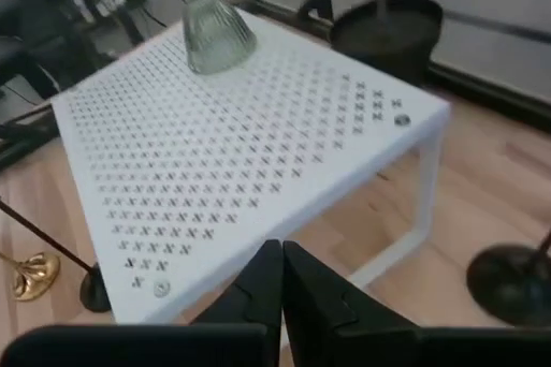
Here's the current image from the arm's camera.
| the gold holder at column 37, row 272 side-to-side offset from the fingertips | Left by 28.0 cm. |
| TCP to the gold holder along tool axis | 27.8 cm. |
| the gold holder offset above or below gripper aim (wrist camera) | Down by 18.8 cm. |
